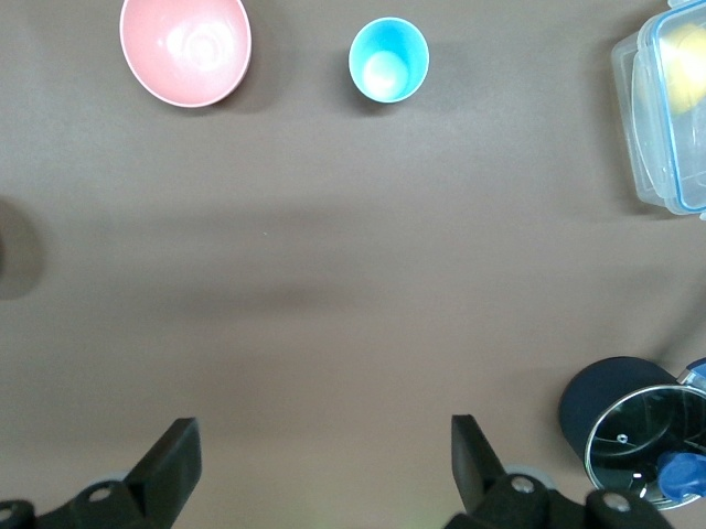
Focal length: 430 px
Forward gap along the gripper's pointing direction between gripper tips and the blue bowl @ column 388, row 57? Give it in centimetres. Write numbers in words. Thirty-five centimetres
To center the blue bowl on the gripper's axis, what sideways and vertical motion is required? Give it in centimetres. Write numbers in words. Right by five centimetres / up by twenty-six centimetres
